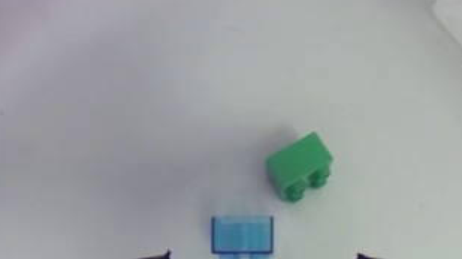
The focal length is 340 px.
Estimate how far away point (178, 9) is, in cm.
25.7
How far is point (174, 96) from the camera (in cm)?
23.0
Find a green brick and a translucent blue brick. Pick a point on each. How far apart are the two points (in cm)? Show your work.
Green brick: pixel (301, 168), depth ≈ 17.8 cm
Translucent blue brick: pixel (245, 235), depth ≈ 17.0 cm
Offset in the image plane ≈ 4.4 cm
Depth offset = 17.8 − 17.0 = 0.8 cm
Straight-line distance = √(offset in the image plane² + depth offset²) = √(4.4² + 0.8²) = 4.5 cm
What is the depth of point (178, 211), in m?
0.21
